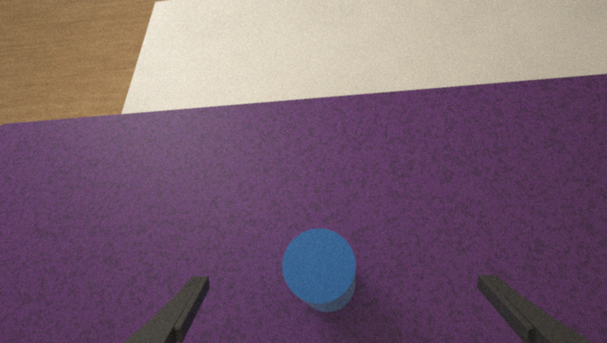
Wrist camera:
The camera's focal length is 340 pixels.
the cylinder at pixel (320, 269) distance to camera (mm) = 148
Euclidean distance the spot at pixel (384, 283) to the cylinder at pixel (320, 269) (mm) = 63
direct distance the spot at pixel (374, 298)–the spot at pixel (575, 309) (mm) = 102
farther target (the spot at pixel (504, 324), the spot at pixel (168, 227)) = spot at pixel (168, 227)
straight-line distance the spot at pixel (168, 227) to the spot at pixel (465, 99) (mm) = 221
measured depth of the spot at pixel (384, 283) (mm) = 194
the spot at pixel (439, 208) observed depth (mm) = 208
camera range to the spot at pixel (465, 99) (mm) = 239
